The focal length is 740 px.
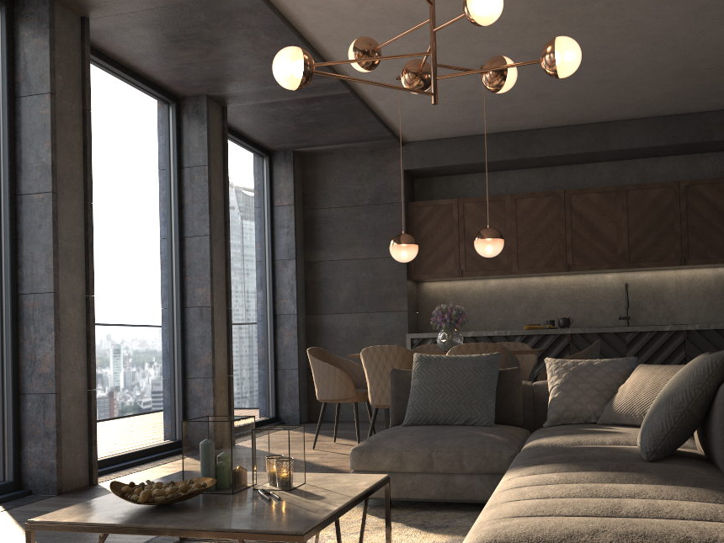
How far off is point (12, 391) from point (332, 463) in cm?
213

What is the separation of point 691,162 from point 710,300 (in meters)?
1.47

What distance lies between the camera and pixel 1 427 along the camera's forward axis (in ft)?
14.4

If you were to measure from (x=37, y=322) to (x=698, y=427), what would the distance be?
367 cm

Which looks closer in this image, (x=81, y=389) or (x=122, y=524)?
(x=122, y=524)

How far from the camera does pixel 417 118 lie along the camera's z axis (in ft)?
24.4

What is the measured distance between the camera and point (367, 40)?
4275mm

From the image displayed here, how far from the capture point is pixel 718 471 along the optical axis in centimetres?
255

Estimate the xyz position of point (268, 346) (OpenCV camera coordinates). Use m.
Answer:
(-1.01, 0.82, 8.08)

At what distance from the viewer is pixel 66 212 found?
4.69m

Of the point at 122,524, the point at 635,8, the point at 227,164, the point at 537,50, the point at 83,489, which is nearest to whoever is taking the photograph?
the point at 122,524

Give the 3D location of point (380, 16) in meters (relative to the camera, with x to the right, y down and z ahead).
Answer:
(0.13, -1.72, 5.17)

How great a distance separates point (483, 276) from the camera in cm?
807

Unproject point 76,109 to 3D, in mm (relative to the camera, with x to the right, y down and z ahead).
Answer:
(-1811, -1019, 4859)

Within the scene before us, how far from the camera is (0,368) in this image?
442 cm

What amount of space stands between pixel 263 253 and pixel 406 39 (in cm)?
325

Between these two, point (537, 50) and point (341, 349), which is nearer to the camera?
point (537, 50)

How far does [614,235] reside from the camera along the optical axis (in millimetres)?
7669

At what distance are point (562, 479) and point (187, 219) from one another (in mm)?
4717

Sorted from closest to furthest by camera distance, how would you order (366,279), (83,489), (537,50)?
1. (83,489)
2. (537,50)
3. (366,279)

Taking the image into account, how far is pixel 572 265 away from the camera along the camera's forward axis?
7.76m

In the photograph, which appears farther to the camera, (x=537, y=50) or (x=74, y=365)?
(x=537, y=50)

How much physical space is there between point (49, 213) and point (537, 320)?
5.33m
